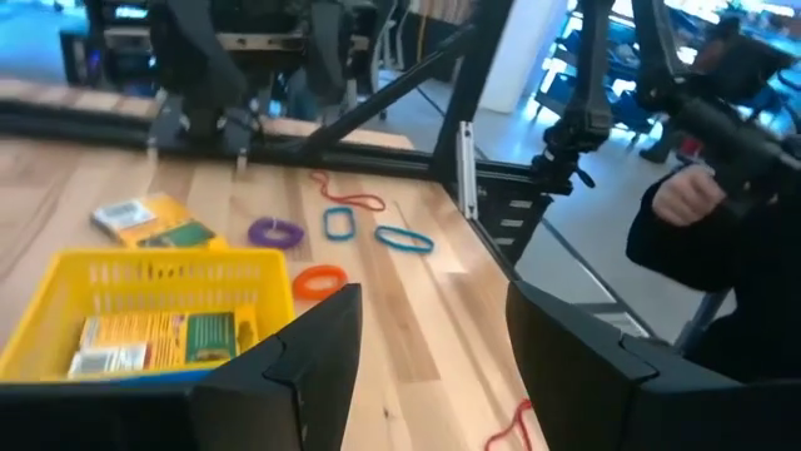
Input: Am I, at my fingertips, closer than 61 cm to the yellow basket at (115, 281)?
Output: yes
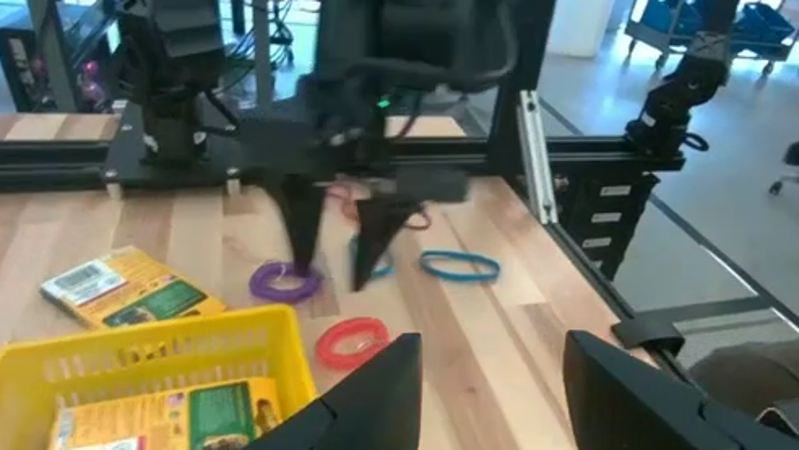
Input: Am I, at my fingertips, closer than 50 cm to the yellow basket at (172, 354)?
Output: yes
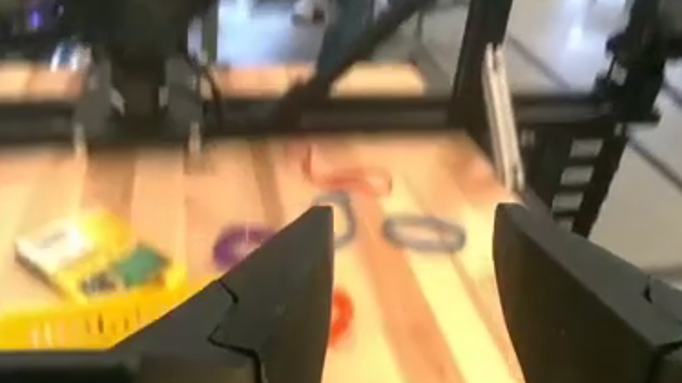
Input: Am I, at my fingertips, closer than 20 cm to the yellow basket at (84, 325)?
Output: no
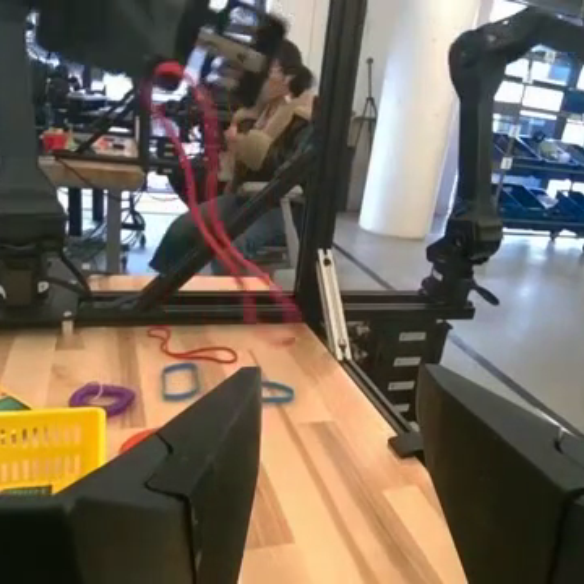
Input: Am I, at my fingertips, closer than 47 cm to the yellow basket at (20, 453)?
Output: yes
